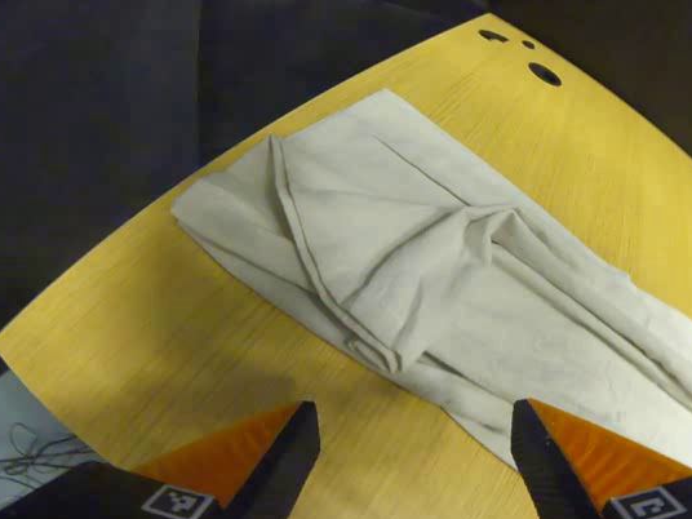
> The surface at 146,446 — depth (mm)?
151 mm.
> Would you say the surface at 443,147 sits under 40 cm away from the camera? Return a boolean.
True
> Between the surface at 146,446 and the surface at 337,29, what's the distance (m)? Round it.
0.66 m.
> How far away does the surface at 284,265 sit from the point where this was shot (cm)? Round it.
21 cm.
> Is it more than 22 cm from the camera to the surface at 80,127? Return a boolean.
True
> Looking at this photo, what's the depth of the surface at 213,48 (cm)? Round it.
50 cm.
